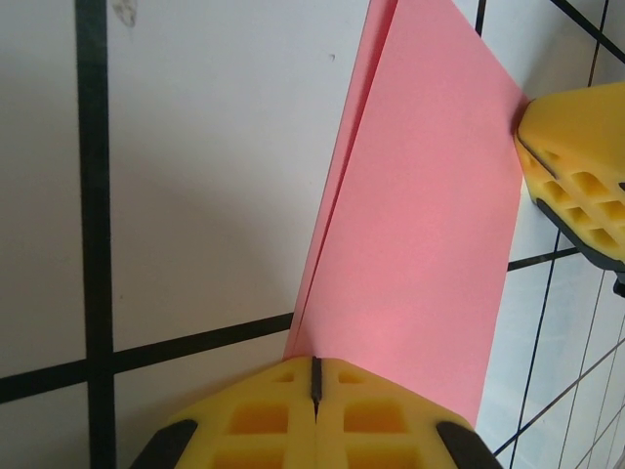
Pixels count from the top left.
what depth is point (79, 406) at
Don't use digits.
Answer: Sixty-three millimetres.
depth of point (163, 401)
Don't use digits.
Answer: Seventy-two millimetres.
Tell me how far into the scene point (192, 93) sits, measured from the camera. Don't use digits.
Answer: Sixty-four millimetres.
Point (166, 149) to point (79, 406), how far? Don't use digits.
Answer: Forty-four millimetres.
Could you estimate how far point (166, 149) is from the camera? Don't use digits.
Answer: Sixty-three millimetres.
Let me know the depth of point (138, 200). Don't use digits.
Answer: Sixty-two millimetres.
